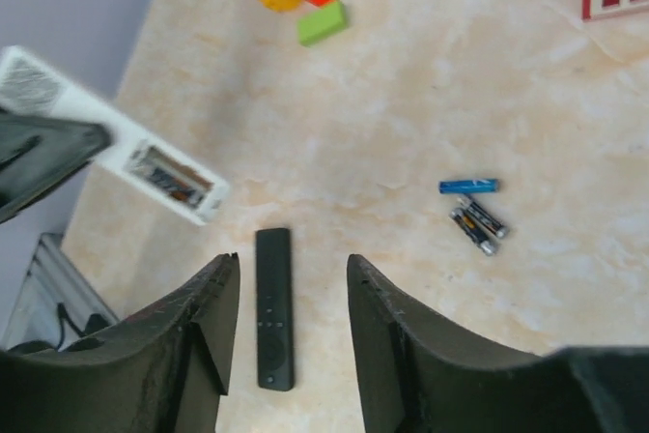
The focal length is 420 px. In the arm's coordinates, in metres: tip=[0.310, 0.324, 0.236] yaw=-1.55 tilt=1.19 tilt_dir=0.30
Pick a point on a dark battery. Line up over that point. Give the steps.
Dark battery: pixel (473, 230)
Going straight down, the gripper lands at: (448, 285)
Error right in the picture ≈ 0.024 m
Error up in the picture ≈ 0.040 m
Picture right, in the arm's axes = (cos(yaw), sin(yaw)) = (cos(-1.55), sin(-1.55)) = (0.021, -1.000)
Picture up, in the arm's axes = (-sin(yaw), cos(yaw)) = (1.000, 0.021)
Move = error right × picture right + error up × picture up = 0.024 × (0.021, -1.000) + 0.040 × (1.000, 0.021) = (0.041, -0.023) m
Target = tip + move = (0.310, 0.324) + (0.041, -0.023) = (0.351, 0.301) m
Length of the move = √(0.041² + (-0.023)²) = 0.047 m
Lined up to begin with (within 0.02 m)? 0.047 ≥ 0.02, so no
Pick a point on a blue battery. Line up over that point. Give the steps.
Blue battery: pixel (481, 186)
Going straight down, the gripper lands at: (448, 285)
Error right in the picture ≈ 0.033 m
Error up in the picture ≈ 0.071 m
Picture right, in the arm's axes = (cos(yaw), sin(yaw)) = (cos(-1.55), sin(-1.55)) = (0.021, -1.000)
Picture up, in the arm's axes = (-sin(yaw), cos(yaw)) = (1.000, 0.021)
Move = error right × picture right + error up × picture up = 0.033 × (0.021, -1.000) + 0.071 × (1.000, 0.021) = (0.072, -0.032) m
Target = tip + move = (0.310, 0.324) + (0.072, -0.032) = (0.382, 0.292) m
Length of the move = √(0.072² + (-0.032)²) = 0.079 m
Lined up to begin with (within 0.02 m)? 0.079 ≥ 0.02, so no
